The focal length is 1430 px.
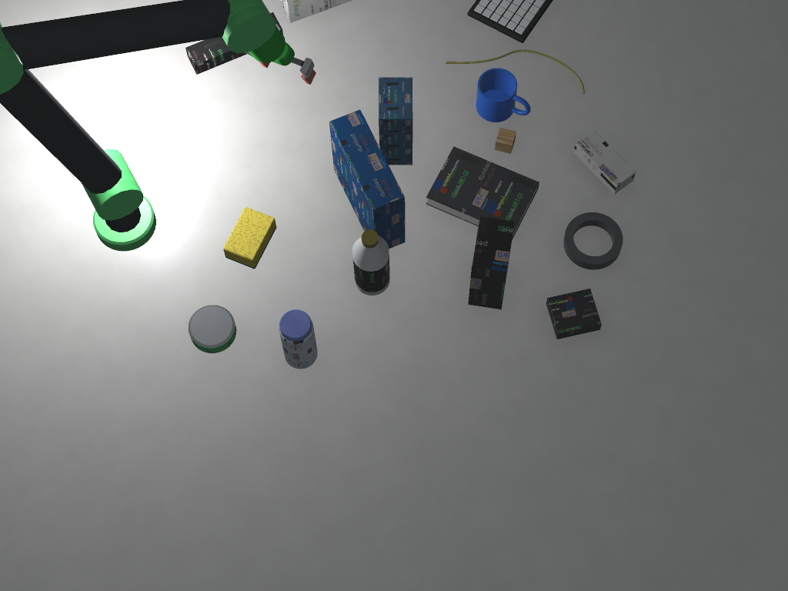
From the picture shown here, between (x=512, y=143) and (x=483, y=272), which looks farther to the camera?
(x=512, y=143)

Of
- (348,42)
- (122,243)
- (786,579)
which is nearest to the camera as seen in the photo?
(786,579)

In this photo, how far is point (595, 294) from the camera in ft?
8.747

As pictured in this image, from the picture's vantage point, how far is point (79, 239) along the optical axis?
272.3 centimetres

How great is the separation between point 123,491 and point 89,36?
0.818 m

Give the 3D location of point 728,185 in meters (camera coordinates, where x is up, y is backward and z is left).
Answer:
(0.212, -2.756, -0.643)

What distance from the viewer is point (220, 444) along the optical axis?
2.555 metres

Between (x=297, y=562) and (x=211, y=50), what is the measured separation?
1039 mm

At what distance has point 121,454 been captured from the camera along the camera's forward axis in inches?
100.38

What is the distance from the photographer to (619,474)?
2.525 meters

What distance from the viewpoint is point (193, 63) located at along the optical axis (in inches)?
111.76

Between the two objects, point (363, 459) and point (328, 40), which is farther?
point (328, 40)

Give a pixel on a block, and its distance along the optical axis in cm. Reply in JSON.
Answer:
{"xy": [505, 140], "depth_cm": 276.4}

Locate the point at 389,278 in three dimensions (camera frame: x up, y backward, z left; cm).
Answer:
(3.2, -267.2, 0.8)

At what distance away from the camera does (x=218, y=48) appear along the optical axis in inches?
112.28

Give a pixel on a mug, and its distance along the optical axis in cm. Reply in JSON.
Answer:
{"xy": [499, 95], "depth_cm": 283.7}

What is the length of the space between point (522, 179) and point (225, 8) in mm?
721

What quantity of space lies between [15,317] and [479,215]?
0.885 metres

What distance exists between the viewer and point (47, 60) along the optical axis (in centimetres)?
214.3
